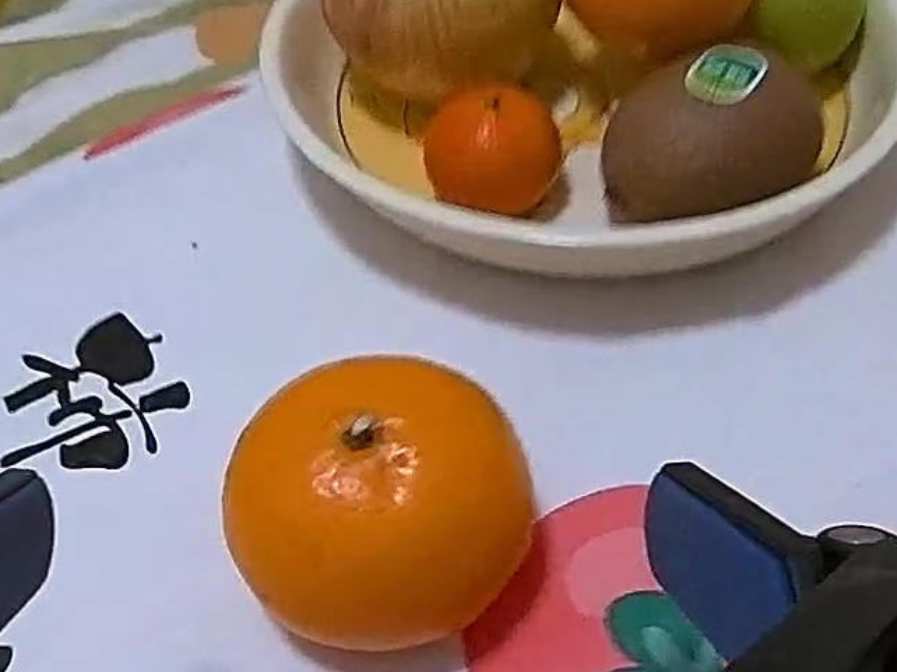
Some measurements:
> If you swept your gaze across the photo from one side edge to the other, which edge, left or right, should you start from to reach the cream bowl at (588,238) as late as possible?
left
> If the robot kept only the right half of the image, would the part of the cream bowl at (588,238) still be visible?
yes
